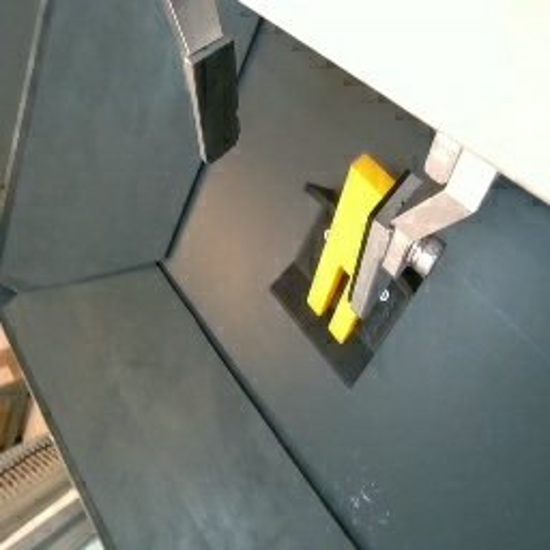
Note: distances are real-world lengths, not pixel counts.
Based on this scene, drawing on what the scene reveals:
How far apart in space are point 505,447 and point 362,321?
0.156m

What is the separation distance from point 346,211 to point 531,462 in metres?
0.243

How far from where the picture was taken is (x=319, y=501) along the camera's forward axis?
39.7 cm

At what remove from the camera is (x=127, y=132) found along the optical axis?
0.427m

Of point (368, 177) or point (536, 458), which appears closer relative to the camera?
point (368, 177)

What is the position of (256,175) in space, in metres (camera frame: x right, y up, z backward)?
(-0.015, 0.094, -0.420)

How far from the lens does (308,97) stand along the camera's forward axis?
38.0 cm

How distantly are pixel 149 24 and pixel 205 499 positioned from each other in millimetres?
422

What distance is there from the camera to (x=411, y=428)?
1.150 ft

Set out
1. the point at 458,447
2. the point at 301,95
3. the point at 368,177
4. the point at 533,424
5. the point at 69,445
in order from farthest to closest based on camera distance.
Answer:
the point at 69,445 → the point at 301,95 → the point at 458,447 → the point at 533,424 → the point at 368,177

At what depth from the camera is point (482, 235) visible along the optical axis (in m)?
0.307

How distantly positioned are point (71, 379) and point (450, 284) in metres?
0.467

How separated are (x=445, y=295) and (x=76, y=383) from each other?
1.494 ft

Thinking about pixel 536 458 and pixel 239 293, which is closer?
pixel 536 458

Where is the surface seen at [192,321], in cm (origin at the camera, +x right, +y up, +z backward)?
(-11.0, -5.0, -48.0)

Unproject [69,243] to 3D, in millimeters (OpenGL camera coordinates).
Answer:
(-285, 33, -476)

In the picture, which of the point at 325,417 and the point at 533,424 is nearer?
the point at 533,424

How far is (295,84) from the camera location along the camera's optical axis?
15.22 inches

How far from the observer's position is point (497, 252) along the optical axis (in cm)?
30.3

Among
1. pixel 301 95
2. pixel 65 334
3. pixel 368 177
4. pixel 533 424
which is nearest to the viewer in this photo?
pixel 368 177

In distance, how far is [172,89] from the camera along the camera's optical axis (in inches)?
16.24

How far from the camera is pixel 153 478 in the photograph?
1.323 ft

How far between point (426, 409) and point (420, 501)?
0.077m
